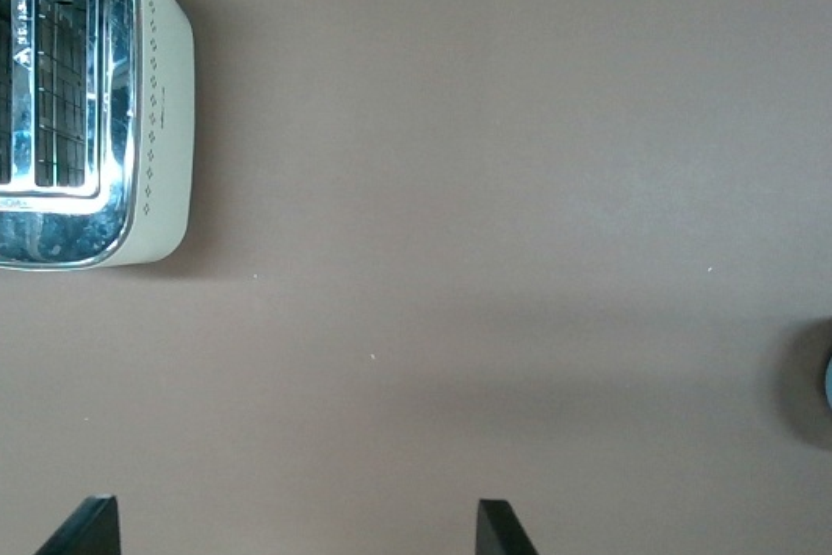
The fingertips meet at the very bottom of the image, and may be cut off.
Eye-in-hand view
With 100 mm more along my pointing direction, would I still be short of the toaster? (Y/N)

Y

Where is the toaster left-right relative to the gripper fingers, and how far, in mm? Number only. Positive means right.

-194

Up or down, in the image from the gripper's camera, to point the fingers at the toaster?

up

